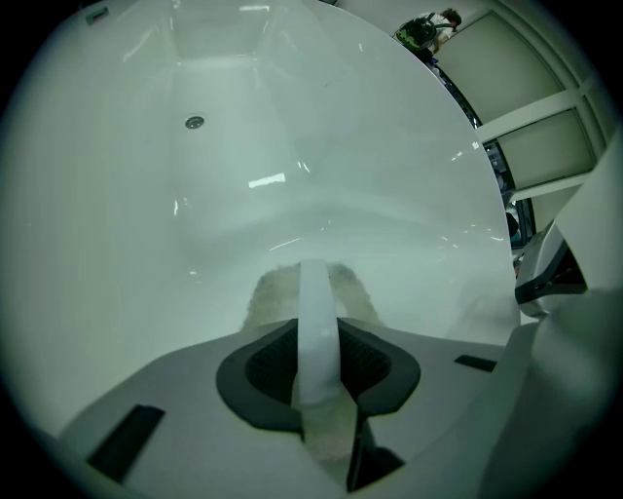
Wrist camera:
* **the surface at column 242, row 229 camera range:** 35 cm.
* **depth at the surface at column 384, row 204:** 38 cm.
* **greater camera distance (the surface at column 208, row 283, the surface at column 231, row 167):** The surface at column 231, row 167.
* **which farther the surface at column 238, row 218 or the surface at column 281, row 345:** The surface at column 238, row 218.
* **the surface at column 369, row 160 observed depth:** 36 cm.
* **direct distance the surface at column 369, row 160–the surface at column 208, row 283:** 51 cm.
